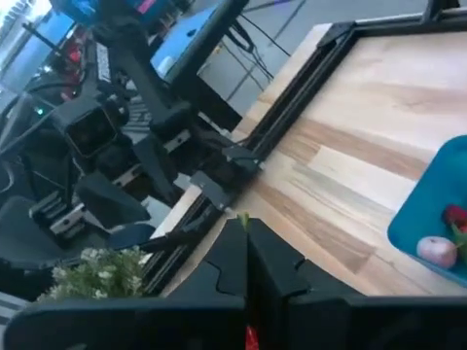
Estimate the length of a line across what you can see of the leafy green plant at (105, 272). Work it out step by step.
Real size ≈ 13.7 cm
Opposite edges: (52, 275), (142, 271)
Size in the image = √((142 − 52)² + (275 − 271)²) = 90 px
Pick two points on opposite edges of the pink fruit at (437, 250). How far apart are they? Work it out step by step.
Real size ≈ 2.6 cm
Opposite edges: (432, 262), (443, 238)
Size in the image = √((443 − 432)² + (262 − 238)²) = 26 px
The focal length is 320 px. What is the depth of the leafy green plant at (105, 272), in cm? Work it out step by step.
Depth = focal length × real size ÷ size in the image = 320 × 13.7 ÷ 90 = 48.7 cm
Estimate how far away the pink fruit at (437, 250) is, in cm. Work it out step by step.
Depth = focal length × real size ÷ size in the image = 320 × 2.6 ÷ 26 = 32.0 cm
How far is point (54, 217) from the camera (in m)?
0.306
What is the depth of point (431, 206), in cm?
31.0
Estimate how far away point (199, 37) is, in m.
0.930
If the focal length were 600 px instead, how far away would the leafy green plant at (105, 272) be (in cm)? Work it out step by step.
Depth = focal length × real size ÷ size in the image = 600 × 13.7 ÷ 90 = 91.3 cm
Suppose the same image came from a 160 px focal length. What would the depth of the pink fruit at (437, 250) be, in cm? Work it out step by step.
Depth = focal length × real size ÷ size in the image = 160 × 2.6 ÷ 26 = 16.0 cm
